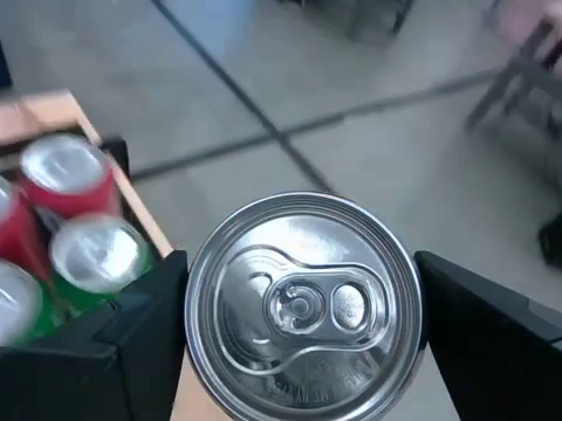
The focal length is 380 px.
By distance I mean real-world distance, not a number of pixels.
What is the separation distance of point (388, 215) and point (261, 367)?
1.893 meters

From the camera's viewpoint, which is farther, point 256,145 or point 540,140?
point 540,140

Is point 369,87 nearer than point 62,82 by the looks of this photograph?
No

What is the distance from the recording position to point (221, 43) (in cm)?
257.2

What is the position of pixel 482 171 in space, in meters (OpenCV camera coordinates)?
(1.225, -0.238, 2.309)

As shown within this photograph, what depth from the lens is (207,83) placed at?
7.377ft

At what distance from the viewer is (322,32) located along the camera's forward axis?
3.035 meters

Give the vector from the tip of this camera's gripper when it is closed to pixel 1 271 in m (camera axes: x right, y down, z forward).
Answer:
(-0.177, 0.019, 0.115)

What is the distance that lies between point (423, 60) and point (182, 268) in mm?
3453

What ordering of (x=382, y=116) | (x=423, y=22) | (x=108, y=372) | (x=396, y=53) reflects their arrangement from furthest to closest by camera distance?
(x=423, y=22) → (x=396, y=53) → (x=382, y=116) → (x=108, y=372)

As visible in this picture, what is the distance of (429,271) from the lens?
3.87 inches

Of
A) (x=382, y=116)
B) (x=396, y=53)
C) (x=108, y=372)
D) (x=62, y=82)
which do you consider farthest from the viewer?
(x=396, y=53)

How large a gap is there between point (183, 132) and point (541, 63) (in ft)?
6.925

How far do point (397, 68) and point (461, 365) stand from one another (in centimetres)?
316.3

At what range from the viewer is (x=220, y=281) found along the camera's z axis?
0.300 feet

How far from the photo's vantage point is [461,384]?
0.085 m

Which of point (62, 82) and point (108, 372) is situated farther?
point (62, 82)

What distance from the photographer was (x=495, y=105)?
2.808m

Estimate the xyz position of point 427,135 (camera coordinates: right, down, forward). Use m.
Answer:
(0.938, -0.483, 2.433)

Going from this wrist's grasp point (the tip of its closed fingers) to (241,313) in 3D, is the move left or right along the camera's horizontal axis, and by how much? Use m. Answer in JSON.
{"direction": "left", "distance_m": 0.019}

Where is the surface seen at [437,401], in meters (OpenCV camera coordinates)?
(0.565, 0.693, 1.376)

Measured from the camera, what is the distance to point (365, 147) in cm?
220.7

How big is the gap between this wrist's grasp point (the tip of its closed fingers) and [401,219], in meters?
1.889

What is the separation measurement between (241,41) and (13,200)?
267.1 centimetres

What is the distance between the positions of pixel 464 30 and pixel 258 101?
2659mm

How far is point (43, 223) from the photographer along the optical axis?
11.30 inches

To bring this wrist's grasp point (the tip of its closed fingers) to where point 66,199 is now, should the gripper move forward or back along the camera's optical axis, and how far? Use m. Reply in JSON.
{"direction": "forward", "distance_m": 0.165}
